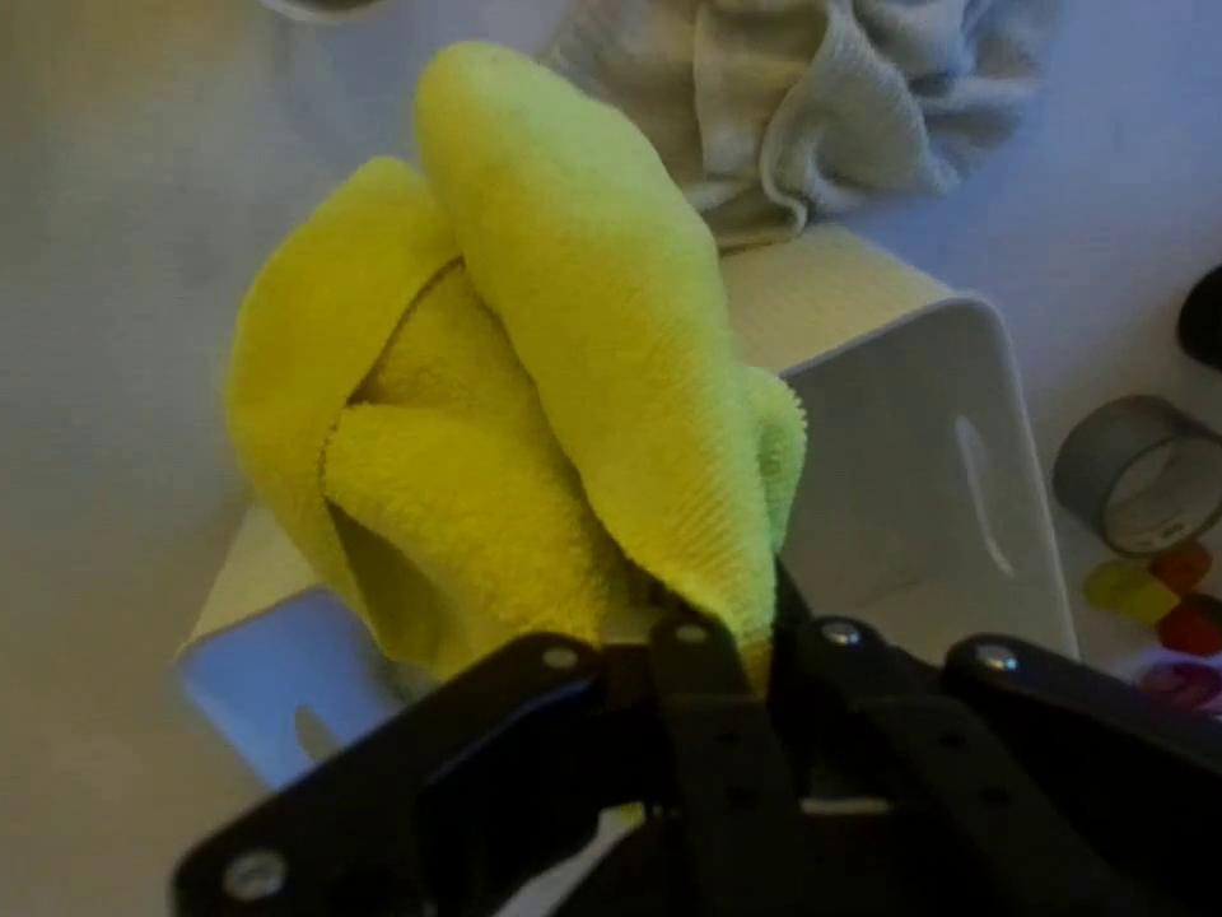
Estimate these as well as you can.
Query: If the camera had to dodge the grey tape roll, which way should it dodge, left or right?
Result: left
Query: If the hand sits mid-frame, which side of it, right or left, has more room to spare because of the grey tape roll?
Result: left
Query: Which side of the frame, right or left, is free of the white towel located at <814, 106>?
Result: left
